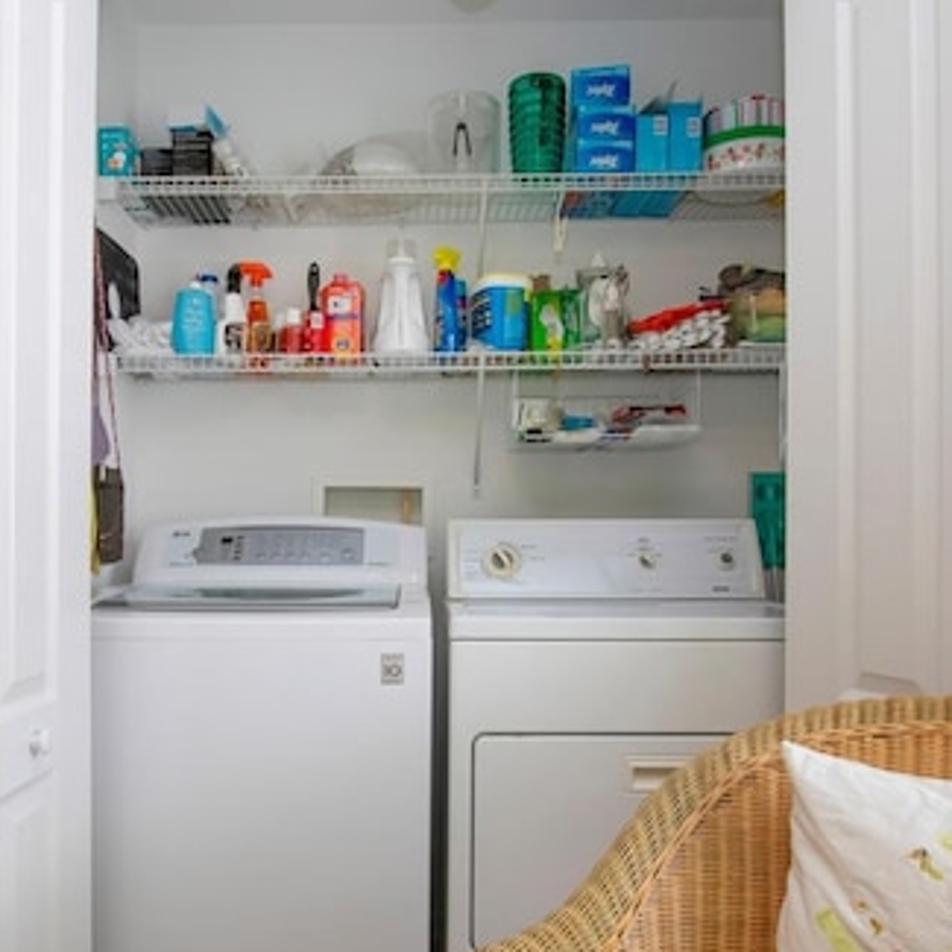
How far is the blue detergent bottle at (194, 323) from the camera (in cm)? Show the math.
Edges: (194, 279), (194, 357)
Physical size ≈ 17.4 cm
Size in the image = 357 − 279 = 78 px
Focal length ≈ 940 px
Depth = focal length × physical size ÷ size in the image = 940 × 17.4 ÷ 78 = 209.7 cm
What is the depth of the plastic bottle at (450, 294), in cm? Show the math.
Edges: (449, 246), (450, 355)
Physical size ≈ 25.2 cm
Size in the image = √((450 − 449)² + (355 − 246)²) = 109 px
Depth = focal length × physical size ÷ size in the image = 940 × 25.2 ÷ 109 = 217.3 cm
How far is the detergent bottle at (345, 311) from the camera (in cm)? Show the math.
Edges: (341, 272), (343, 359)
Physical size ≈ 19.7 cm
Size in the image = √((343 − 341)² + (359 − 272)²) = 87 px
Depth = focal length × physical size ÷ size in the image = 940 × 19.7 ÷ 87 = 212.9 cm
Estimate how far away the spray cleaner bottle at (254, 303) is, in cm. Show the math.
Edges: (254, 260), (260, 356)
Physical size ≈ 22.4 cm
Size in the image = √((260 − 254)² + (356 − 260)²) = 96 px
Depth = focal length × physical size ÷ size in the image = 940 × 22.4 ÷ 96 = 219.3 cm
